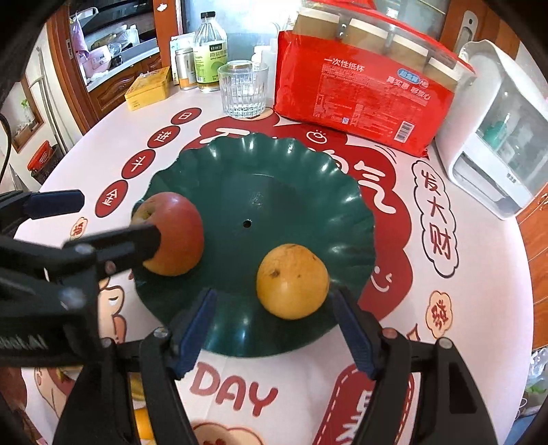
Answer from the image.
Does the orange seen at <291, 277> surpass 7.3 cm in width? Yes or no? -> No
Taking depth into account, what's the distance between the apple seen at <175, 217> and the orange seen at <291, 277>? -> Straight line: 9.4 cm.
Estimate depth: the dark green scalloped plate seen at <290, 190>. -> The camera is 22.4 cm from the dark green scalloped plate seen at <290, 190>.
